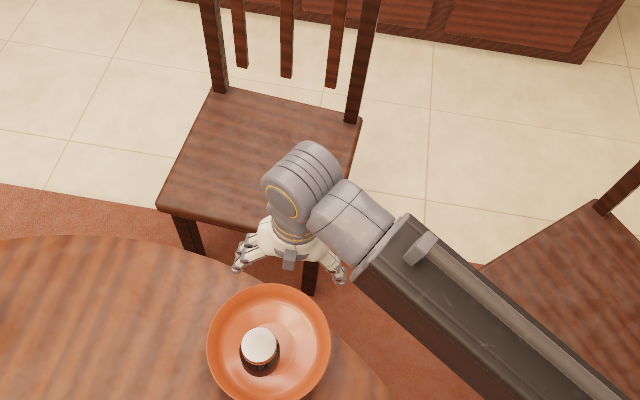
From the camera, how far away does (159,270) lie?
0.998 meters

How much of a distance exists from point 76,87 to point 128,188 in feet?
2.014

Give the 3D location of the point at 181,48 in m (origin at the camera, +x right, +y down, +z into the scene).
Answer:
(-0.665, -0.727, 2.420)

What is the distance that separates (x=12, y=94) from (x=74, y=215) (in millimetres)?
728

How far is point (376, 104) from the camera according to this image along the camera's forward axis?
7.609 feet

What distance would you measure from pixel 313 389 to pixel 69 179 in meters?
1.539

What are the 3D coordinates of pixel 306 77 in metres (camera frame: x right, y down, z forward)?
(-0.064, -0.577, 2.377)

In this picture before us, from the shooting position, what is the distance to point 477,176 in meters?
2.148

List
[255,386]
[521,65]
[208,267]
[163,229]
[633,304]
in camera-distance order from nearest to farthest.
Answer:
[255,386], [208,267], [633,304], [163,229], [521,65]

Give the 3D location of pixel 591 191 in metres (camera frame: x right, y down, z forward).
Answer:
(1.156, -0.036, 2.148)

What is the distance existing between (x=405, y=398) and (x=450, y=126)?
120.7cm

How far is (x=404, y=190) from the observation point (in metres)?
2.087

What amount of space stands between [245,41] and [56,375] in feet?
3.262

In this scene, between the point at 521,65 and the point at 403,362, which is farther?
the point at 521,65

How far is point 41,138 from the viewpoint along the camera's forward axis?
209.9 centimetres

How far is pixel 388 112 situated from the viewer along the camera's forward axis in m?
2.299

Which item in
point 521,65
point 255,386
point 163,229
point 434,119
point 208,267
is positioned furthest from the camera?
point 521,65

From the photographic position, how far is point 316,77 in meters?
2.381

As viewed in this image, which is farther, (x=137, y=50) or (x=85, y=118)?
(x=137, y=50)

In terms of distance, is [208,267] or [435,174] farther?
[435,174]

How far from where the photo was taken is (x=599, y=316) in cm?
134.6

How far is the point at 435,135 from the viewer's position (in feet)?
7.376

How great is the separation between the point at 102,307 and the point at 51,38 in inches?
76.48
